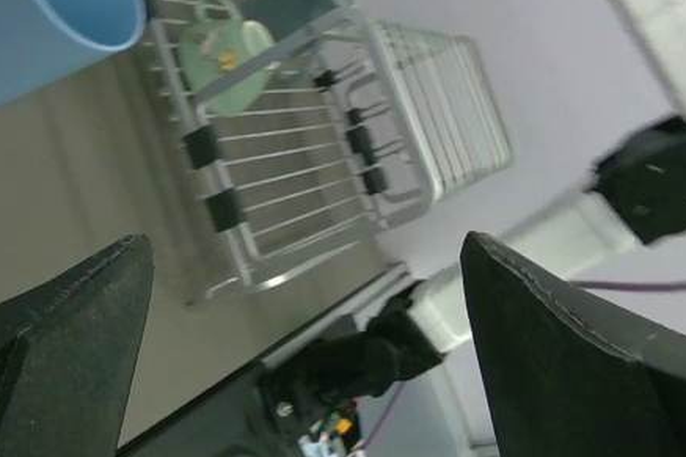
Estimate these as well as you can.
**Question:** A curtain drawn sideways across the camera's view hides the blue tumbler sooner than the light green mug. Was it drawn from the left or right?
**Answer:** left

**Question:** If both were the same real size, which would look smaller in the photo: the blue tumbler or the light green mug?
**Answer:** the light green mug

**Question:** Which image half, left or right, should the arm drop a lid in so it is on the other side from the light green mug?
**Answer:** right

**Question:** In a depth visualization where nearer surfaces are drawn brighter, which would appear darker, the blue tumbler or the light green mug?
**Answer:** the light green mug

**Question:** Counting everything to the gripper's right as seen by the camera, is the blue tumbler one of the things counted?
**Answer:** no

